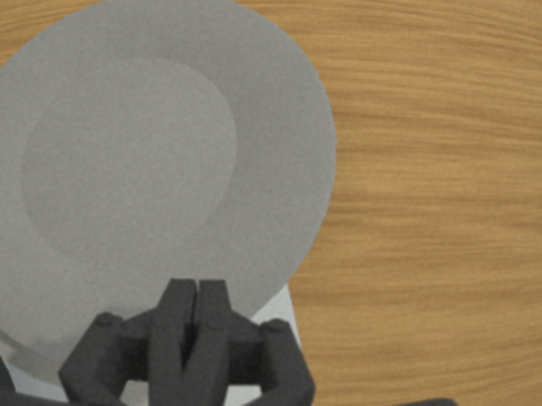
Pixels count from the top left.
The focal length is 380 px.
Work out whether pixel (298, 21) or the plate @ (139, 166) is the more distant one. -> pixel (298, 21)
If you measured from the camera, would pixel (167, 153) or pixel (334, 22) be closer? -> pixel (167, 153)
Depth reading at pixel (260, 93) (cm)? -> approximately 17.8 cm
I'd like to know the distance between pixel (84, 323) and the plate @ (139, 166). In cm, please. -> approximately 7.7 cm
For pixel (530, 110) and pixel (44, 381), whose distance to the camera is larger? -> pixel (530, 110)
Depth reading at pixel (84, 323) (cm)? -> approximately 13.7 cm
